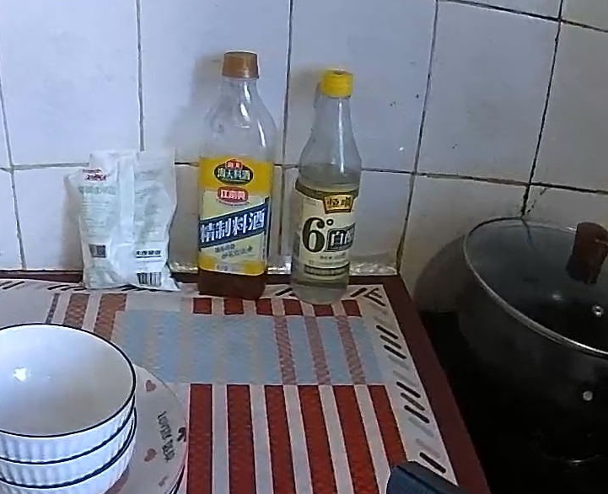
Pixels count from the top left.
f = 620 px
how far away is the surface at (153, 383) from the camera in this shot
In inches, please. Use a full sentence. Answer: The surface at (153, 383) sits 19.0 inches from the camera.
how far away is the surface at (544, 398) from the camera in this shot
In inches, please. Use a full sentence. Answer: The surface at (544, 398) sits 20.9 inches from the camera.
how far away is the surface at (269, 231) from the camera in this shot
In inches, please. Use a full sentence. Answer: The surface at (269, 231) sits 25.9 inches from the camera.
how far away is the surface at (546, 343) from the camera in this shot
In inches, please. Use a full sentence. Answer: The surface at (546, 343) sits 20.0 inches from the camera.
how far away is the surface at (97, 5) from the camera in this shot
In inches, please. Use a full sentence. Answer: The surface at (97, 5) sits 22.6 inches from the camera.
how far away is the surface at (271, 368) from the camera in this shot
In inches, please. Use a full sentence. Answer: The surface at (271, 368) sits 23.0 inches from the camera.
